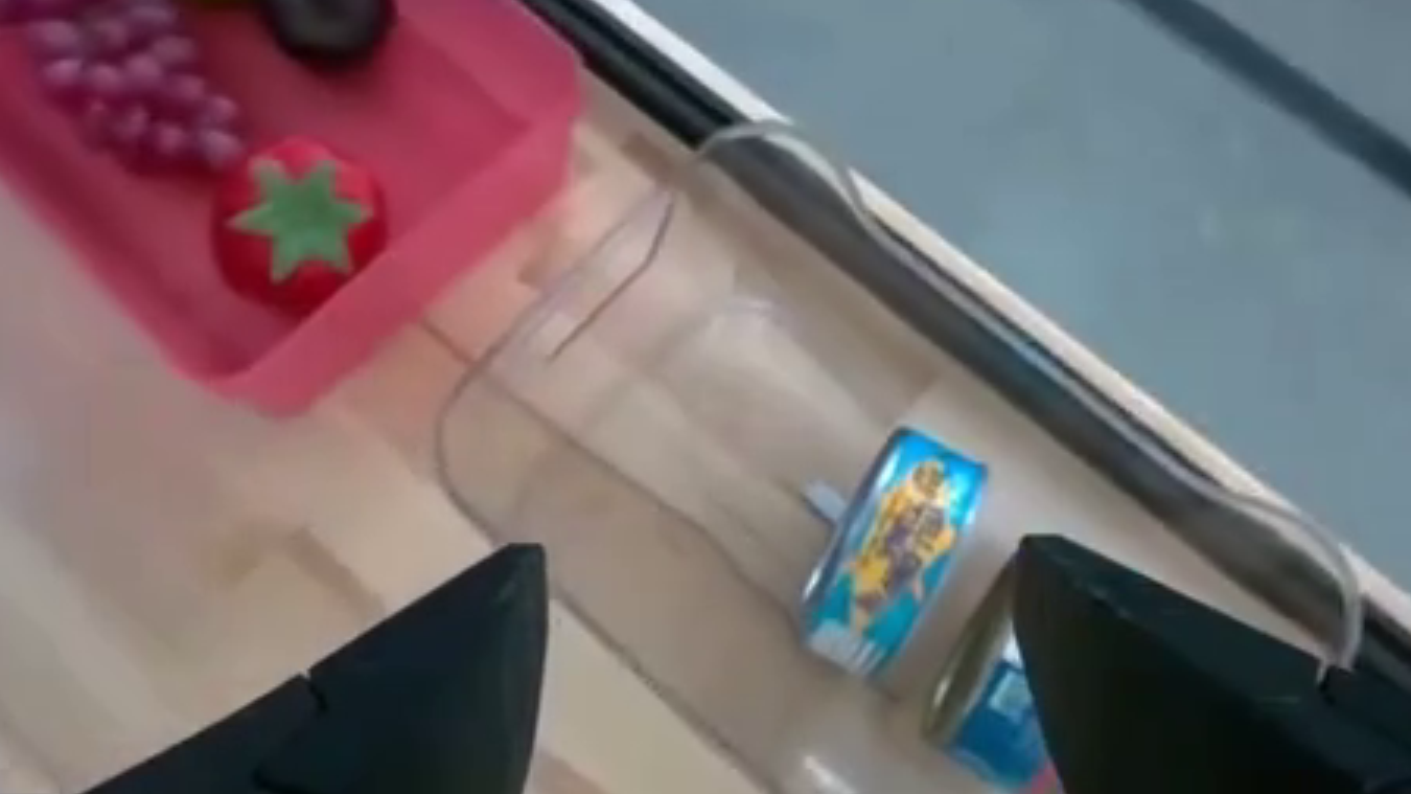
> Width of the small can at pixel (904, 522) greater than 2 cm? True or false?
True.
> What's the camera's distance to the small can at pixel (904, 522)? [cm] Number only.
32.0
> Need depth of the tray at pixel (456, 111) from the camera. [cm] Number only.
44.8
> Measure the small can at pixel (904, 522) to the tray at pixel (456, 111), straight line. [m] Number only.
0.272
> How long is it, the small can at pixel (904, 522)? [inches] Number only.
3.1
